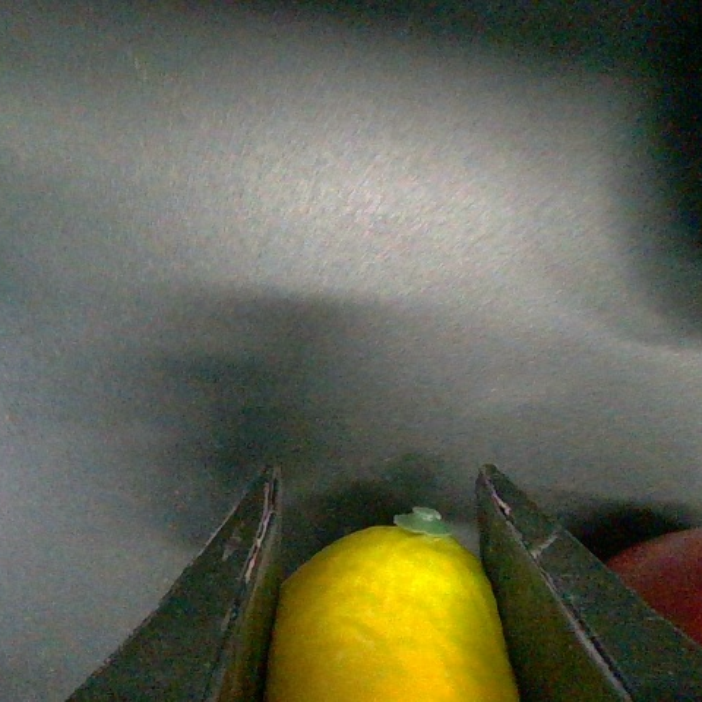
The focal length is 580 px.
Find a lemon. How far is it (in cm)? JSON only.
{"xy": [388, 617], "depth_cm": 7.6}
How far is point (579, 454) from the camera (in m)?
0.13
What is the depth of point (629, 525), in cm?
13.1
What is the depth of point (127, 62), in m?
0.12
